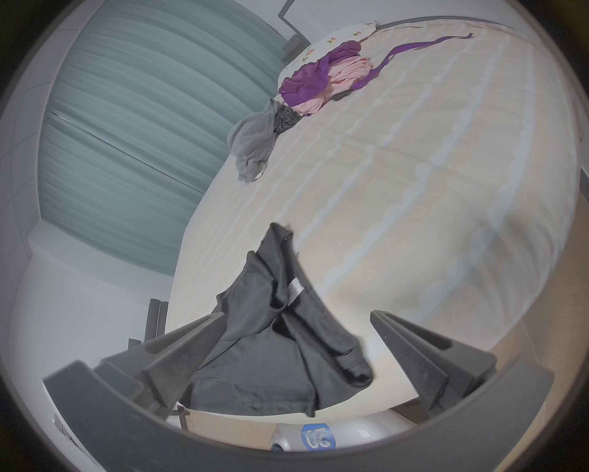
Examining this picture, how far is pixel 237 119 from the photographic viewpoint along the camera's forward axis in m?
1.206

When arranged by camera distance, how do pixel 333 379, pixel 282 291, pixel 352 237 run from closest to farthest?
pixel 333 379, pixel 352 237, pixel 282 291

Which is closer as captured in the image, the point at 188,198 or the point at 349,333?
the point at 349,333

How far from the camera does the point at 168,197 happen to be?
1443 mm

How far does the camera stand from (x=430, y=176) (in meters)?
0.119

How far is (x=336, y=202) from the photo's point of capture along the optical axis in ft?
0.640

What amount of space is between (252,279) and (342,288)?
14.6cm

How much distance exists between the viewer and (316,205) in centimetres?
21.9

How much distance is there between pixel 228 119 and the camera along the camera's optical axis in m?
1.189

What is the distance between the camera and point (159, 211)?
149.7cm

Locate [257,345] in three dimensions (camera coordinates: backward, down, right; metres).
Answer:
(-0.184, 0.145, -0.050)

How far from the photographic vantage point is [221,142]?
1.306 m

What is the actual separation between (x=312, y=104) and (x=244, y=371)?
21.96 inches

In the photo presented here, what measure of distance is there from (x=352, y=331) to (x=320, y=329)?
32mm

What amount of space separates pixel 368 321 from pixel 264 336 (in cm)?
13.4

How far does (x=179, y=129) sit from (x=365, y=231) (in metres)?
1.745

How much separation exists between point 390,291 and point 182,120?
178.4 cm

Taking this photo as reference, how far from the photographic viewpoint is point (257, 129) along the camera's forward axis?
0.421 meters

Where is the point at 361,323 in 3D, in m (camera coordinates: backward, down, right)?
(-0.123, 0.076, 0.059)

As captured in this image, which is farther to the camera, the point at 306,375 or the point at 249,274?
the point at 249,274

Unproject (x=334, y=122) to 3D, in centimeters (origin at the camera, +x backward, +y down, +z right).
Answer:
(-26.8, -22.5, 8.0)

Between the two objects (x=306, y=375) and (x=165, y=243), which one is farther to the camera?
(x=165, y=243)

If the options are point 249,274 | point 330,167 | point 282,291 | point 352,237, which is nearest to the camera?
point 352,237
